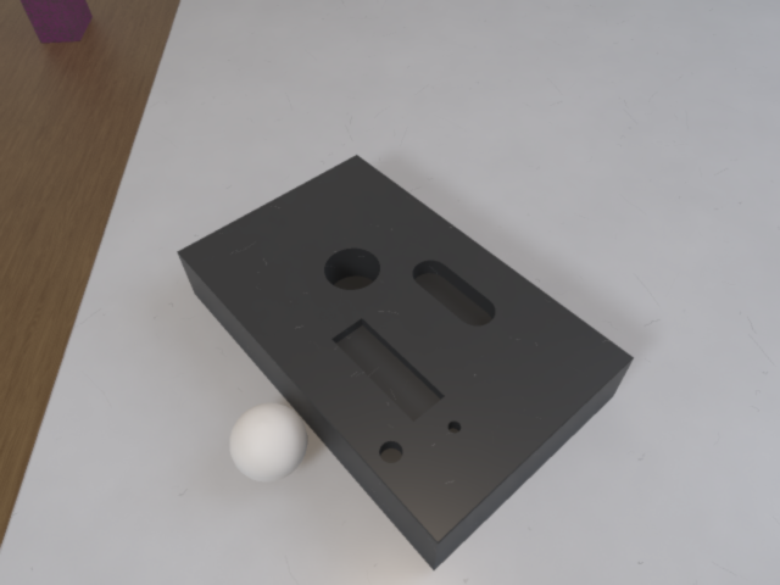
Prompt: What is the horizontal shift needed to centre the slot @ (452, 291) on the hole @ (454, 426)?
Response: 7 centimeters

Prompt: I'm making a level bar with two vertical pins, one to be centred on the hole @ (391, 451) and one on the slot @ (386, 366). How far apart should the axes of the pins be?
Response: 4 centimeters

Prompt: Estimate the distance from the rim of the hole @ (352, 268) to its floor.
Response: 2 centimeters

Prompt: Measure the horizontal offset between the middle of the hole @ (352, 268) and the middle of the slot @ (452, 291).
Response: 5 centimeters

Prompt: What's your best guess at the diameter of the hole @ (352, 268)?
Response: 3 centimeters

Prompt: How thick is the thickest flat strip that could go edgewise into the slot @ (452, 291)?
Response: 2 centimeters

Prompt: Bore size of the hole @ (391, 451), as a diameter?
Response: 1 centimeter

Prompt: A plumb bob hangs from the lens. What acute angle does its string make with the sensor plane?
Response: 50°

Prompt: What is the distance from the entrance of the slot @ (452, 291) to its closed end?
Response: 1 centimeter

